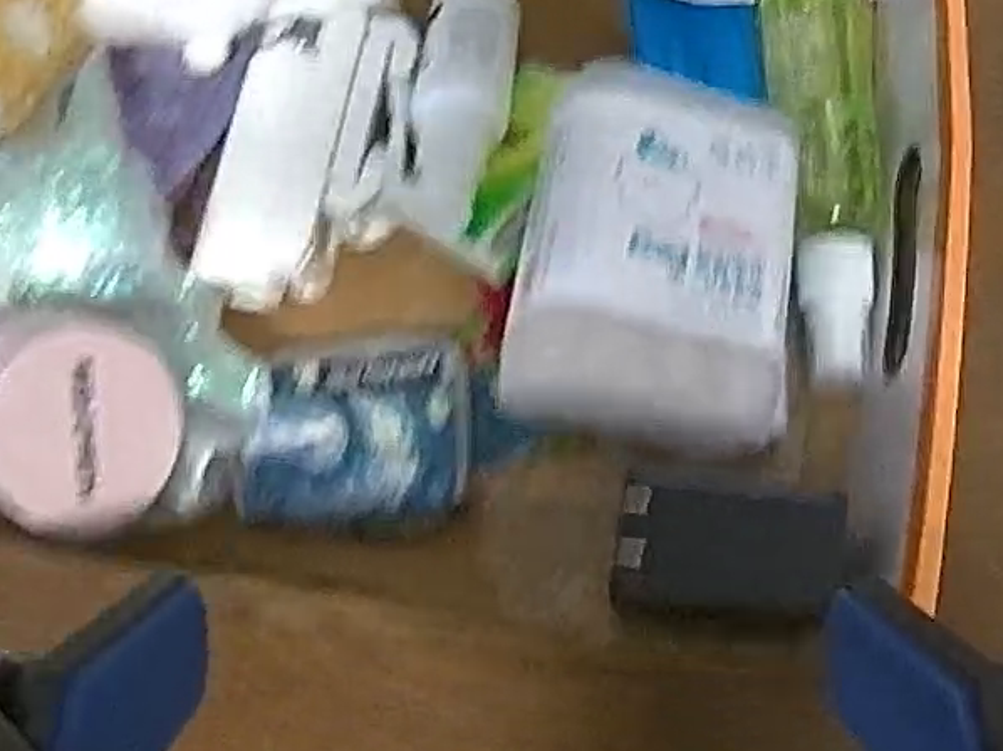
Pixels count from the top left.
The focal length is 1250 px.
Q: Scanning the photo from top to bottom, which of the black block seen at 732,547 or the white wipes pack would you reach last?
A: The black block
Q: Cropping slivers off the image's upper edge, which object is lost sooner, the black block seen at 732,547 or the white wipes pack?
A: The white wipes pack
